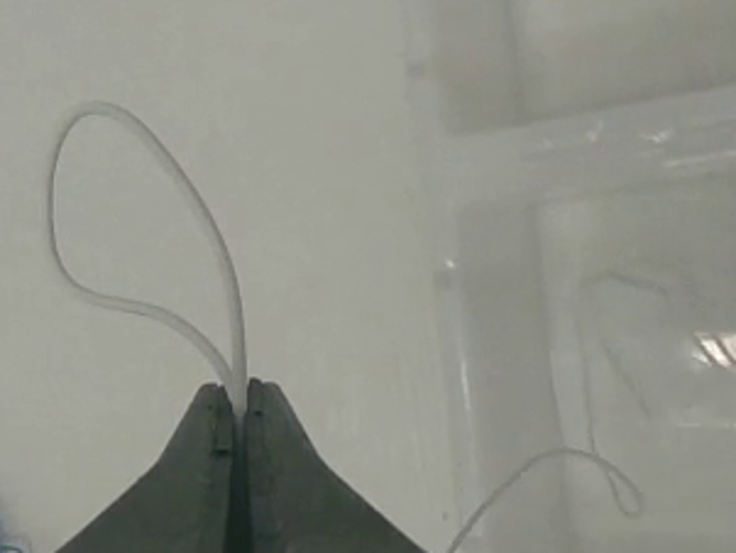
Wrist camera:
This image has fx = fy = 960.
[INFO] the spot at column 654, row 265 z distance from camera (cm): 36.7
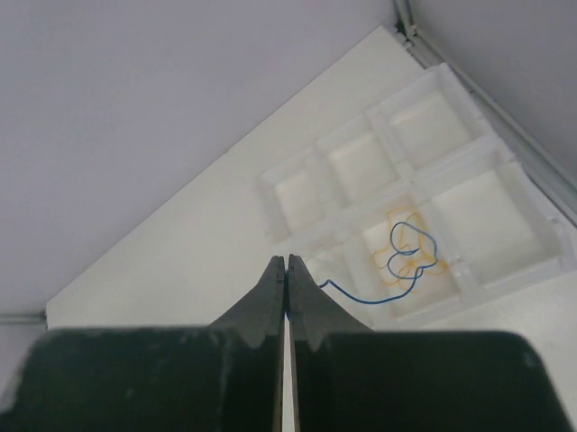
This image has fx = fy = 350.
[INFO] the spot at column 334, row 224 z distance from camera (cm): 53.1
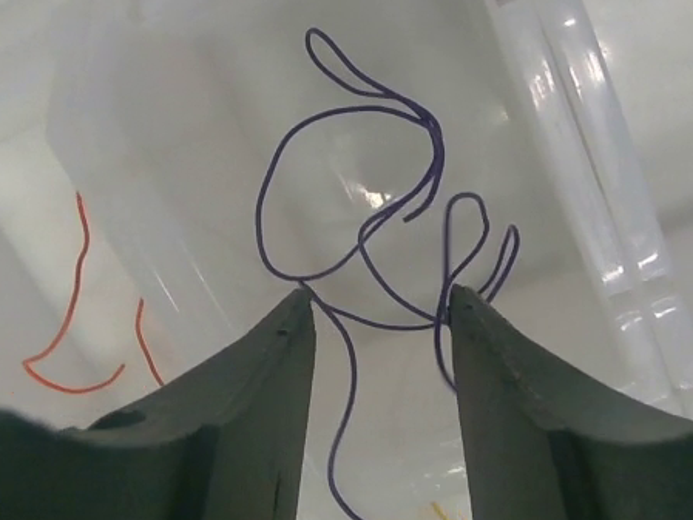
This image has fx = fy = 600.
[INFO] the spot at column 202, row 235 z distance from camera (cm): 18.2
